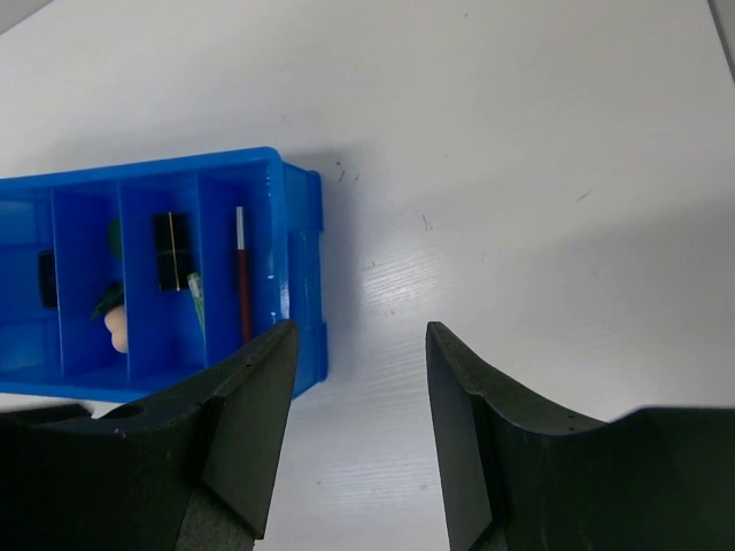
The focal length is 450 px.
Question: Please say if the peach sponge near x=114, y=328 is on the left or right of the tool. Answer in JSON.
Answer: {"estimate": "left"}

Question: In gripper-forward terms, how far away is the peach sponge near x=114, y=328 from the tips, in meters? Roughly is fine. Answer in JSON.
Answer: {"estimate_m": 0.15}

